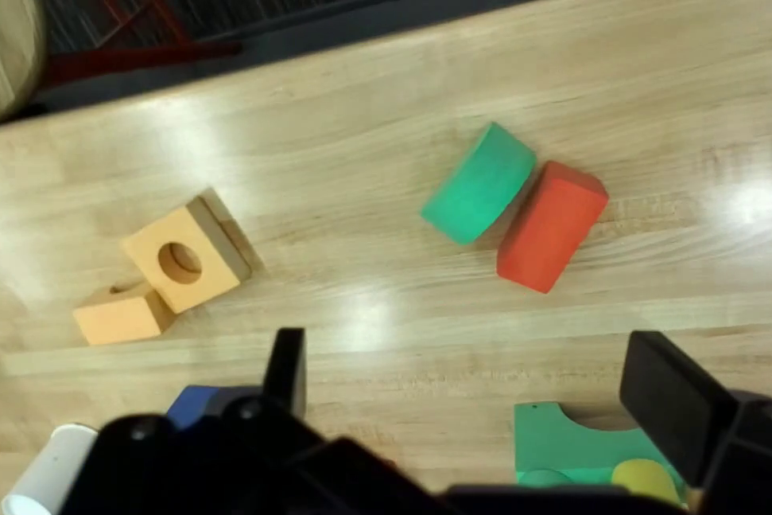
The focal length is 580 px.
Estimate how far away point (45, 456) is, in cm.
58.9
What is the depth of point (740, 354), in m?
0.425
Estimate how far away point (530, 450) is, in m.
0.437
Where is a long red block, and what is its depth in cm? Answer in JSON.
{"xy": [558, 216], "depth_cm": 36.4}
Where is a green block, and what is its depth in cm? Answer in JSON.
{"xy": [476, 193], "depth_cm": 36.6}
